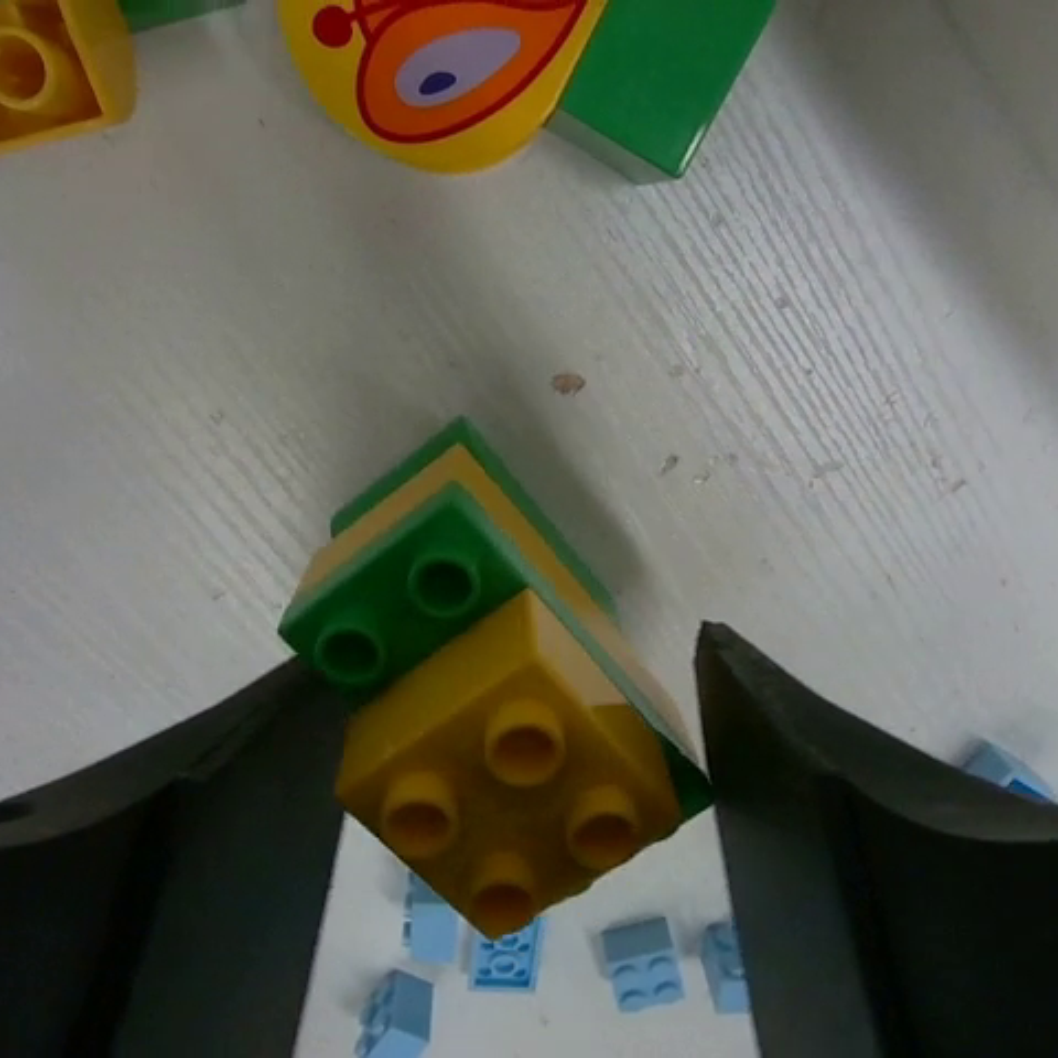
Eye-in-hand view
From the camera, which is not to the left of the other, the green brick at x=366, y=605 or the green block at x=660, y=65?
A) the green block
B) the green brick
A
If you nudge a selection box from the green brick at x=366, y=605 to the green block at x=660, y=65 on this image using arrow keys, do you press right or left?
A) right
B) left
A
